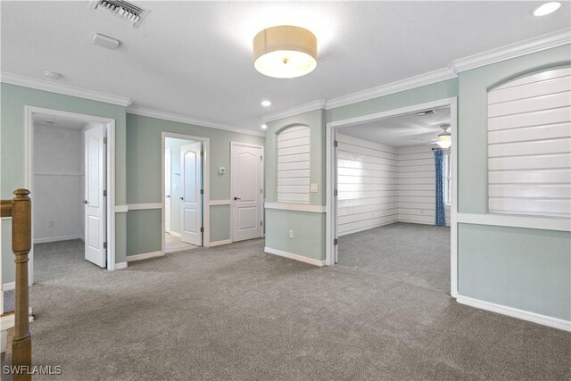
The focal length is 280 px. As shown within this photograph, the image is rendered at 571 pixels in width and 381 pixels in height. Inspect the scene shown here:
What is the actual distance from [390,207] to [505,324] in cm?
656

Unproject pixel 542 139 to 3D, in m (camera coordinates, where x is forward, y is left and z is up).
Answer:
(2.51, -2.34, 0.46)

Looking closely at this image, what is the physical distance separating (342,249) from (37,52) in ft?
16.5

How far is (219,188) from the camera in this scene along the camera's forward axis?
5711mm

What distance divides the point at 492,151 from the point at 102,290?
4.50m

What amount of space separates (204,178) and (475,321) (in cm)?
474

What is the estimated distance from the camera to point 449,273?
12.5ft

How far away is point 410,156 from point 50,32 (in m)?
8.93

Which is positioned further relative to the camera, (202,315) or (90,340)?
(202,315)

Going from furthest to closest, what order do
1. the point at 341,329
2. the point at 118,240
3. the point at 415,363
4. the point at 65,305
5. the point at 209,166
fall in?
1. the point at 209,166
2. the point at 118,240
3. the point at 65,305
4. the point at 341,329
5. the point at 415,363

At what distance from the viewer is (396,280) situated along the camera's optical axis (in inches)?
141

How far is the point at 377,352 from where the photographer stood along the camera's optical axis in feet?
6.69

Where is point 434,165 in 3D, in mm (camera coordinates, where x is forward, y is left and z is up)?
(8391, -4530, 762)

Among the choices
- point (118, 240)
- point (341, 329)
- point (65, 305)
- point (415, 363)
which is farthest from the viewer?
point (118, 240)

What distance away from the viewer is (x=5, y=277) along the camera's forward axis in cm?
328

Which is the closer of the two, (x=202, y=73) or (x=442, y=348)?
(x=442, y=348)

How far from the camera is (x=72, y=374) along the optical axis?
178 centimetres

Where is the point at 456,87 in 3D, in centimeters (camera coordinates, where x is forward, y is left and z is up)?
(302, -188, 113)

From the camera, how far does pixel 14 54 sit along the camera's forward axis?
2.73 meters

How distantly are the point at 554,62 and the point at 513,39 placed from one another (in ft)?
1.33

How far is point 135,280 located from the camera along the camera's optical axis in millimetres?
3553

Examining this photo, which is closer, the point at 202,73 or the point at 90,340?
the point at 90,340

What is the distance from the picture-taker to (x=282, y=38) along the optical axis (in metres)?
2.08
